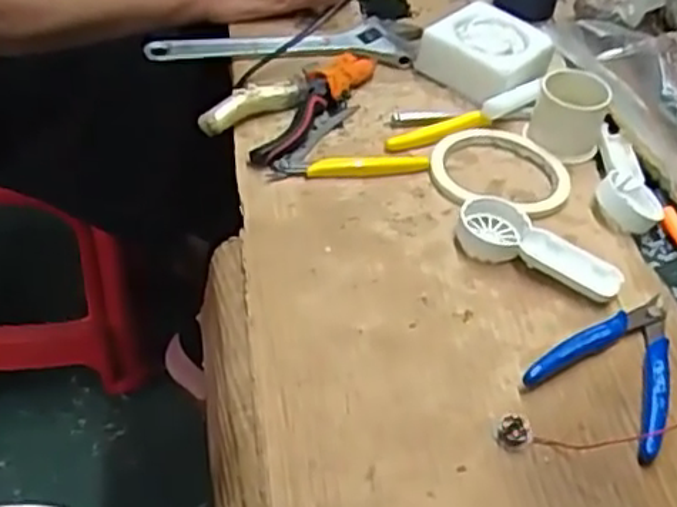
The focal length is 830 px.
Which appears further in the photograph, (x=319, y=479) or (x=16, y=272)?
(x=16, y=272)

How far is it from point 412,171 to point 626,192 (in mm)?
154

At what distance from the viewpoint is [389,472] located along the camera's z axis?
446mm

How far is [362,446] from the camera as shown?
453 mm

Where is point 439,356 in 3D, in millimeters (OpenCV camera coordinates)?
(61, 62, 504)

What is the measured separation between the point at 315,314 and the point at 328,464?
0.343 ft

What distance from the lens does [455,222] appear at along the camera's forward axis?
0.58m

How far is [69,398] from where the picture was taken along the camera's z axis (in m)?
1.25

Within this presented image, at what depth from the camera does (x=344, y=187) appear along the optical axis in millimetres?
596

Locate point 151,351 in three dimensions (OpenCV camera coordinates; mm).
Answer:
(-323, 169, 1431)

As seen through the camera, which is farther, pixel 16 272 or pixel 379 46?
pixel 16 272

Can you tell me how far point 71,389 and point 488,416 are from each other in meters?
0.92

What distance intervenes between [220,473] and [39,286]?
950 mm

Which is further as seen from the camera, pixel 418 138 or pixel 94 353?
pixel 94 353

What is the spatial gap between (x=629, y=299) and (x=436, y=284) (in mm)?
123

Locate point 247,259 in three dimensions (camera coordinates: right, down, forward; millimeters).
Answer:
(-60, 4, 544)

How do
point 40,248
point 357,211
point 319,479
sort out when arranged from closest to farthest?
point 319,479
point 357,211
point 40,248

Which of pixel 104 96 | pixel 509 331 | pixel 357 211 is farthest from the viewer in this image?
pixel 104 96

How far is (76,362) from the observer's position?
1.17 m

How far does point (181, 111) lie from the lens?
0.76m

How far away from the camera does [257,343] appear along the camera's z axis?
1.647 ft

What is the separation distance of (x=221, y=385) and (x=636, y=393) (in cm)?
24.7

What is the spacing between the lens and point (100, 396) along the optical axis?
124.6 cm
